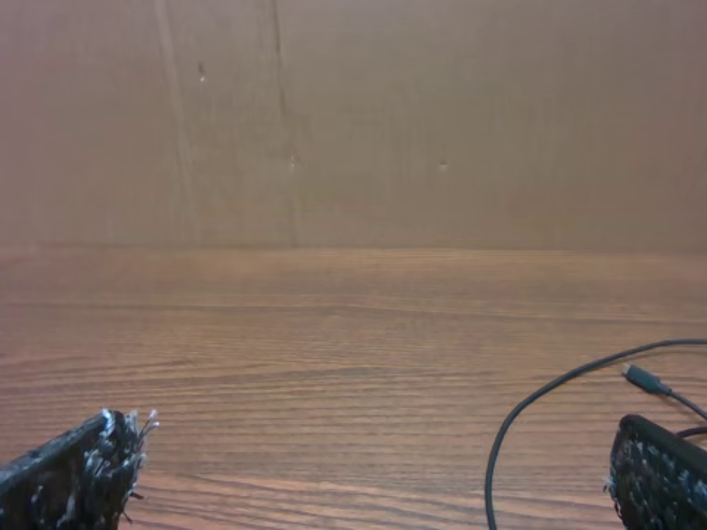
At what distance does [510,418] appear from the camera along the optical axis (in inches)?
13.63

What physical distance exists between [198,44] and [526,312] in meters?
0.484

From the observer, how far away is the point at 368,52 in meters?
0.547

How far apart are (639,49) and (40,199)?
2.596ft

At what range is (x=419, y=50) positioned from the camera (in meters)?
0.538

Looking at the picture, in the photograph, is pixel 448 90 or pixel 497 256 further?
pixel 497 256

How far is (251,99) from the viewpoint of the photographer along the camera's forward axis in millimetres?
591

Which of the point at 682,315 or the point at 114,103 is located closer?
the point at 682,315

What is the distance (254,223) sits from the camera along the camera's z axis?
2.166 ft

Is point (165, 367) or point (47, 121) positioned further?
point (47, 121)

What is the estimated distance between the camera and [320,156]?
608 mm

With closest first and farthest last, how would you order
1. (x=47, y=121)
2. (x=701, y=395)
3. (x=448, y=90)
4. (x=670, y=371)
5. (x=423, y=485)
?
(x=423, y=485)
(x=701, y=395)
(x=670, y=371)
(x=448, y=90)
(x=47, y=121)

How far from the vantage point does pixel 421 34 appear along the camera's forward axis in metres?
0.530

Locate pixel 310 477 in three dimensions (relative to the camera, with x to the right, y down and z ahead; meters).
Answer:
(-0.028, 0.139, 0.313)

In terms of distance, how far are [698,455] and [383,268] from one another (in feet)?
1.694

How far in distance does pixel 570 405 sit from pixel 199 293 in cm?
40.1

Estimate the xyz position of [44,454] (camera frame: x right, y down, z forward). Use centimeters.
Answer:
(-4.7, 2.9, 7.5)

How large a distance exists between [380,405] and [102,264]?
46.2cm

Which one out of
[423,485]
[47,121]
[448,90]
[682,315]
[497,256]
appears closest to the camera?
[423,485]

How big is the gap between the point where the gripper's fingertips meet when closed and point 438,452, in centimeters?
25.3

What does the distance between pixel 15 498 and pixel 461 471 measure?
0.947ft

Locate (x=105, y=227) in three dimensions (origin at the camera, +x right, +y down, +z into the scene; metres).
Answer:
(-0.351, -0.054, 0.699)

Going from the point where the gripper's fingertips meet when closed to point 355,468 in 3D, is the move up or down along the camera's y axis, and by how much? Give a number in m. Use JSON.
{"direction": "down", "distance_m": 0.101}

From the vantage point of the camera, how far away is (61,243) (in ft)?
2.371

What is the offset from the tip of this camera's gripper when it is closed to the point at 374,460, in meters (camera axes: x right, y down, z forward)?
(0.010, 0.098, 0.228)

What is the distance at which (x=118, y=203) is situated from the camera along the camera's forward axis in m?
0.679

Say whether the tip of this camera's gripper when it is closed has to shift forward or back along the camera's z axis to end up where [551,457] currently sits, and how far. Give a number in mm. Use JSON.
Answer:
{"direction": "forward", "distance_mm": 218}
